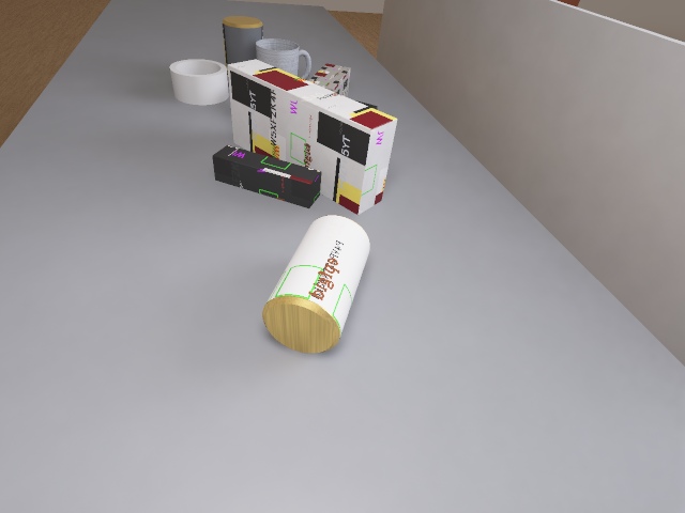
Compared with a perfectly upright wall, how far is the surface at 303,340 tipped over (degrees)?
0 degrees
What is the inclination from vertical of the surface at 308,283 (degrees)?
89 degrees
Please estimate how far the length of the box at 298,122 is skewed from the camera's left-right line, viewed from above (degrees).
41 degrees
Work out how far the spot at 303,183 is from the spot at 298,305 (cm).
22.0 cm
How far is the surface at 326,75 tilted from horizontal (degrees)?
0 degrees
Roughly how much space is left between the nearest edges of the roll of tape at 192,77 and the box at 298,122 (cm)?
14.1 cm
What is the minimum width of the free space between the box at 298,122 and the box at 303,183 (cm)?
0.4 cm
